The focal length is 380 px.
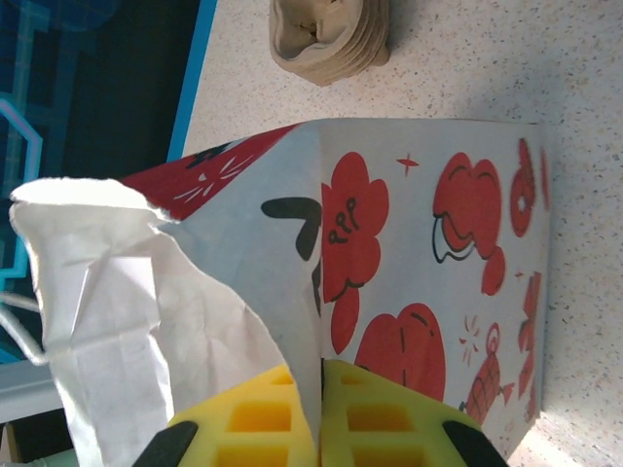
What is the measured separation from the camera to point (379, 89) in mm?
397

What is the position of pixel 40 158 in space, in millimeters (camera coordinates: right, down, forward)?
(-448, -130, 619)

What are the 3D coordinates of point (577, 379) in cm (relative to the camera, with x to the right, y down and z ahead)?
(18.8, 10.1, 26.7)

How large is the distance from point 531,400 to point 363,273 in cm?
22.1

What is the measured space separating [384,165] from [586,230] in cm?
22.2

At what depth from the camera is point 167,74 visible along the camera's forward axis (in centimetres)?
70.0

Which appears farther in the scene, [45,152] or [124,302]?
[45,152]

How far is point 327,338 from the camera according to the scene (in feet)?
0.346

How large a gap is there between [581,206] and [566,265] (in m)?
0.043

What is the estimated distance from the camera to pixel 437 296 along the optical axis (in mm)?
153

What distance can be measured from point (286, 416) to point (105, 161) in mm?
740

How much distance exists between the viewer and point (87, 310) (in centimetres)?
16.9

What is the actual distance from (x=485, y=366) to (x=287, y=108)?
1.317ft

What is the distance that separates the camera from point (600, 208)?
263mm

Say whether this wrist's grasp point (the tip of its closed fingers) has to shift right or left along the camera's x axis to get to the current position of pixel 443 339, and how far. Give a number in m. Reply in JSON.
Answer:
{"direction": "right", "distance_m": 0.052}

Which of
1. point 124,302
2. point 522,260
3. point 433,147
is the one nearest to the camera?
point 433,147

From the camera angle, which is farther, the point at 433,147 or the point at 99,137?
the point at 99,137

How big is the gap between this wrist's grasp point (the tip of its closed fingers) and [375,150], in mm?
73

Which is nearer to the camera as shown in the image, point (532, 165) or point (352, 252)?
point (352, 252)

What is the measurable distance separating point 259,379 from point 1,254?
0.754m

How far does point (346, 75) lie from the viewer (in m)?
0.366

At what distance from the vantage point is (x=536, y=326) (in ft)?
0.839

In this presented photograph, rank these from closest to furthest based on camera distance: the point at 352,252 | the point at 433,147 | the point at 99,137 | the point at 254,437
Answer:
the point at 254,437 < the point at 352,252 < the point at 433,147 < the point at 99,137

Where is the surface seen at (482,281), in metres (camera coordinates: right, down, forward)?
(0.083, 0.022, 0.185)

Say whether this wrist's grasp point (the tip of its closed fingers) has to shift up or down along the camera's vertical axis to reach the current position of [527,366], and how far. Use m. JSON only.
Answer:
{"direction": "down", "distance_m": 0.049}

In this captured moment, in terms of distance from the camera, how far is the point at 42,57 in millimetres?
574

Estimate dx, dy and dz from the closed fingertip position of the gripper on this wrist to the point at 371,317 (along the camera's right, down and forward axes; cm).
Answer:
(1.7, -0.9, 2.9)
